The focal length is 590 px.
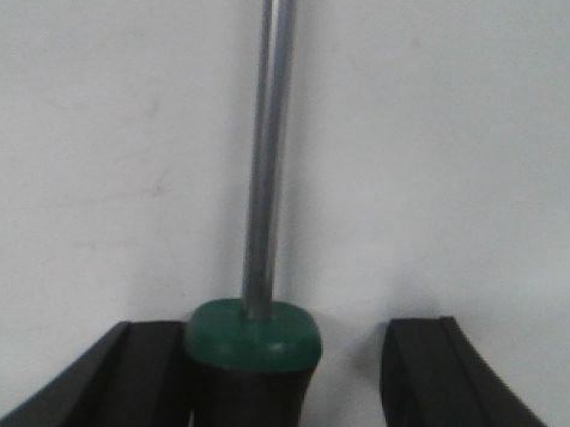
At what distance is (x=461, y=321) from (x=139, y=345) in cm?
6.4

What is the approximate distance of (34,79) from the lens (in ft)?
0.377

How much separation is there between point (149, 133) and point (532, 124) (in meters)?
0.079

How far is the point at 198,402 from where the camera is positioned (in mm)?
105

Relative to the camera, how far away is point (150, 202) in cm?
12.1

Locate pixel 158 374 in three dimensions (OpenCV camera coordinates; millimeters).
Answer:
(-21, 26, 97)

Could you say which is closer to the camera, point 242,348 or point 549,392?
point 242,348

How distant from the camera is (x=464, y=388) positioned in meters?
0.092

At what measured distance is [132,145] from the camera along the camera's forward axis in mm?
123

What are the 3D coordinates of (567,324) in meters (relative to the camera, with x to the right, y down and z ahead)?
(0.059, 0.023, 0.125)

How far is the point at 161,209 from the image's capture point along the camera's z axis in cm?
12.0

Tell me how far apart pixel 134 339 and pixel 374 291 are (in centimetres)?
4.8

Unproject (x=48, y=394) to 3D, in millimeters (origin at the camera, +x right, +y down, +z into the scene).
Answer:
(-34, 26, 86)

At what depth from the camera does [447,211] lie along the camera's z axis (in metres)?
0.124

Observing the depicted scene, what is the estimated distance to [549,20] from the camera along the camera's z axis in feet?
0.376

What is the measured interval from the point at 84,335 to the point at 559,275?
0.099 meters

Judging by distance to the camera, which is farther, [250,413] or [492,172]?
[492,172]

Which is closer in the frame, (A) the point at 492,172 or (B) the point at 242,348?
(B) the point at 242,348

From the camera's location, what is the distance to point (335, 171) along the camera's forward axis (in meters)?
0.119

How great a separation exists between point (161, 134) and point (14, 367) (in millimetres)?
56
